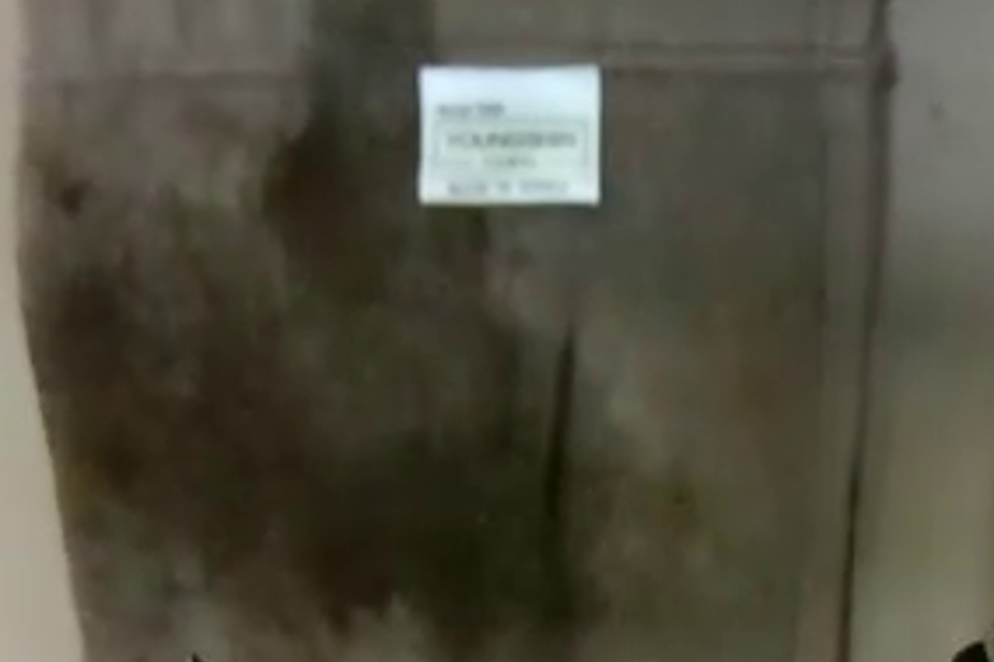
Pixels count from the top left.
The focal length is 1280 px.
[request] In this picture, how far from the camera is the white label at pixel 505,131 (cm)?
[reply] 21.4
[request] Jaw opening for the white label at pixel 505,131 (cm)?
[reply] 3.1
